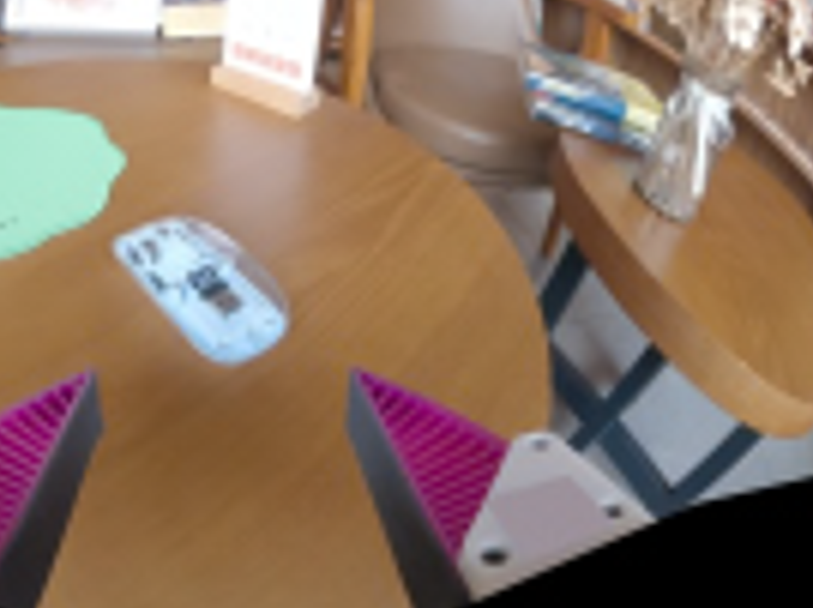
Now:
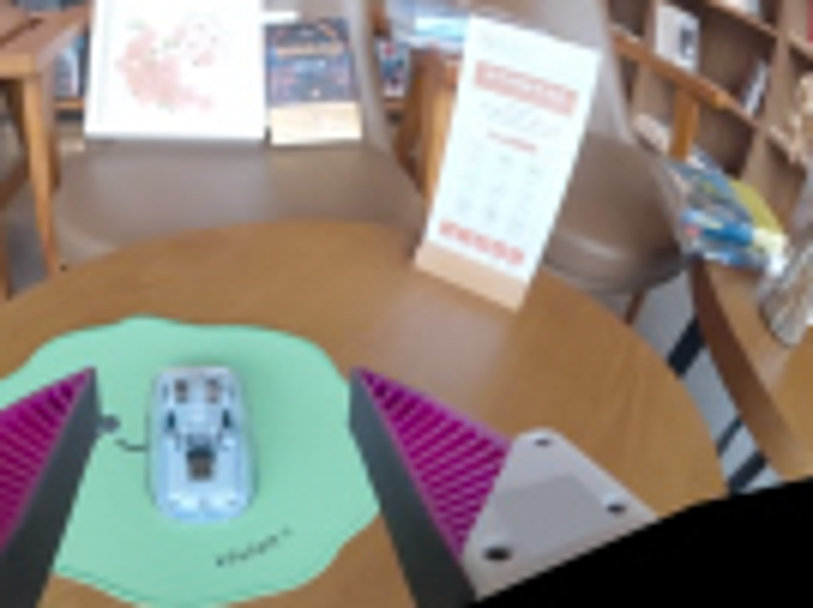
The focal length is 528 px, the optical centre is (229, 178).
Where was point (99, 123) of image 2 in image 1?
[17, 18]
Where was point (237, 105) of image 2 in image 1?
[136, 5]
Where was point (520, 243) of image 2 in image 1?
[294, 57]
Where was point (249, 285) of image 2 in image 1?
[68, 90]
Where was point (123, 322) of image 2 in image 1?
out of view
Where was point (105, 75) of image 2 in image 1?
out of view
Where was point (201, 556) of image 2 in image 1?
out of view
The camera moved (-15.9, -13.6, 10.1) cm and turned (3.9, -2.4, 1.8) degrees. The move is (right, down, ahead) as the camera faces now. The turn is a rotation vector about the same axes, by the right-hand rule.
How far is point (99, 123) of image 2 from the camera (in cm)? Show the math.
Match in image 1: (17, 18)
Lens distortion: too large to triangulate
Estimated depth ≈ 85.7 cm
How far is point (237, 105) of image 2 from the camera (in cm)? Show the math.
Match in image 1: (136, 5)
Lens distortion: too large to triangulate
Estimated depth ≈ 88.4 cm
